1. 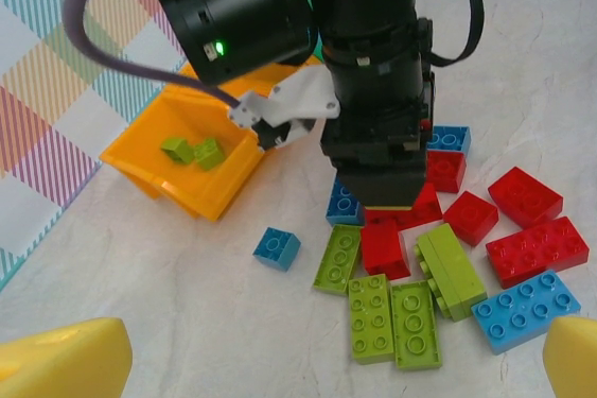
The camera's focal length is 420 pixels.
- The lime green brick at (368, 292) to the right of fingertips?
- Yep.
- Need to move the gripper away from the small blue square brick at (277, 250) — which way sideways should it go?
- Right.
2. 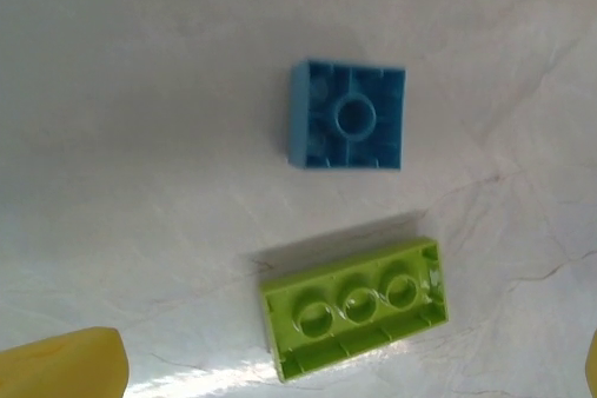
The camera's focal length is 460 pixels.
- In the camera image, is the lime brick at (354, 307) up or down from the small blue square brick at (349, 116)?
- Down.
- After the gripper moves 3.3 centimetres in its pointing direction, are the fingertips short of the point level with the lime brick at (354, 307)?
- Yep.
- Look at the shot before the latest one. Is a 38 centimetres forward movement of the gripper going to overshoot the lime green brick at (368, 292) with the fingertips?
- Yep.
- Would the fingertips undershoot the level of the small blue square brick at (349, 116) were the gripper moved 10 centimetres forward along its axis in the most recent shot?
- Nope.
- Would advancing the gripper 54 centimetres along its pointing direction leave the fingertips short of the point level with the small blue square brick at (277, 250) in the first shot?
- Nope.
